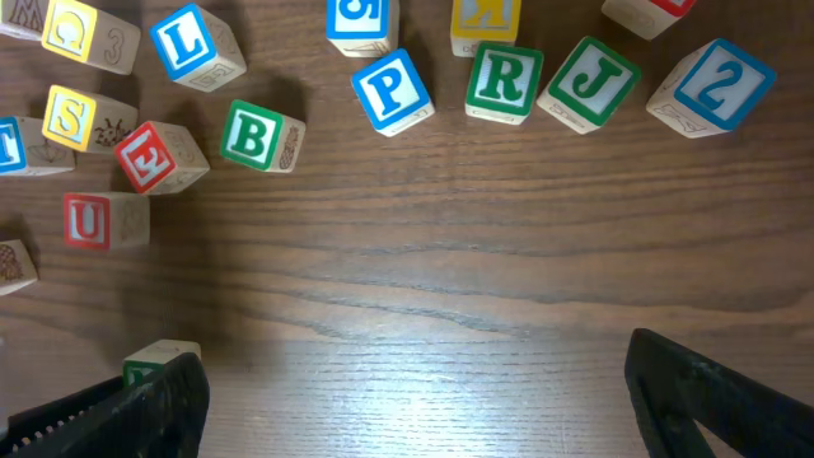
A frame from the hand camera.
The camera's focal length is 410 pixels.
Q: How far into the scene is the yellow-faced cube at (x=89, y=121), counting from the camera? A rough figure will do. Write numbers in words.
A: twenty-two centimetres
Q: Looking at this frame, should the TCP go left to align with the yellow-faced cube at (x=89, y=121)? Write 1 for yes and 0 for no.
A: 1
